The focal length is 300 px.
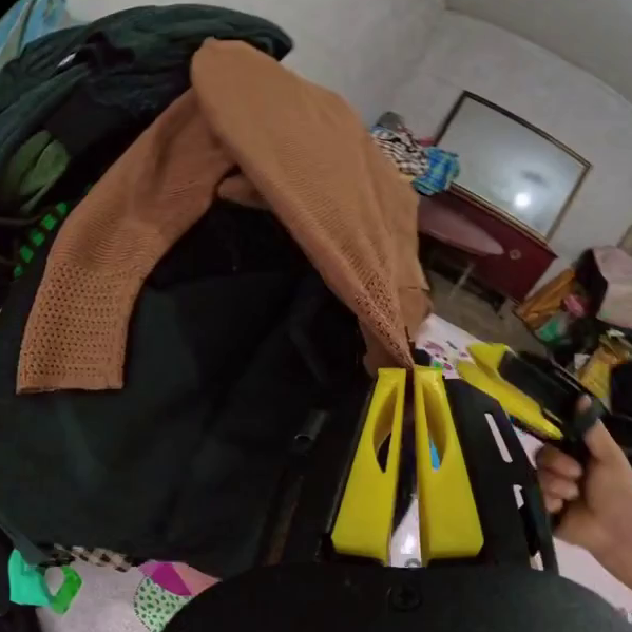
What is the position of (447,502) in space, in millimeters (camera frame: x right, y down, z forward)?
(31, 46, 58)

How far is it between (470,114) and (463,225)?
6.829 feet

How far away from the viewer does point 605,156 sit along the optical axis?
219.7 centimetres

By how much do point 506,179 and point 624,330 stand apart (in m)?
2.211

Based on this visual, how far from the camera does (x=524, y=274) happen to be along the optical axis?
109.04 inches

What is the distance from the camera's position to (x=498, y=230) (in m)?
2.701

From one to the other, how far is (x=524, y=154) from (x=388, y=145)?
238.0cm

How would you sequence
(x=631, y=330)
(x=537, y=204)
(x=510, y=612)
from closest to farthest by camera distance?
(x=510, y=612) → (x=631, y=330) → (x=537, y=204)

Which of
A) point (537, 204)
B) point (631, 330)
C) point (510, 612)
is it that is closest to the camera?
point (510, 612)

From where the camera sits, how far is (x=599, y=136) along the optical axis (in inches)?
84.89

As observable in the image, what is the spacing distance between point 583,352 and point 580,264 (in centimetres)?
127.1

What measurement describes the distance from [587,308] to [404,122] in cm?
310.6

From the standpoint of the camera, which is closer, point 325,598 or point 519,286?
point 325,598

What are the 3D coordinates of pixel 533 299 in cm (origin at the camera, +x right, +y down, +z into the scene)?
(263.4, -31.6, 303.5)

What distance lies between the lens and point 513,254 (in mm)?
2738

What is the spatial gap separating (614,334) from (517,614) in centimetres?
315.5

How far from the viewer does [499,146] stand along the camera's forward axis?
2.873 meters

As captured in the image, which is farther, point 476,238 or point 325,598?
point 476,238

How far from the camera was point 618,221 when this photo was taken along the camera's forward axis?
2.303 meters

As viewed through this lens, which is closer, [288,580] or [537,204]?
[288,580]

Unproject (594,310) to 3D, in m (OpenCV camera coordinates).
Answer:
(2.491, -0.174, 1.929)

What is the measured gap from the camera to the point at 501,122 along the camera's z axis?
2.768 meters

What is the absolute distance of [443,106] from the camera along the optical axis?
3069 millimetres
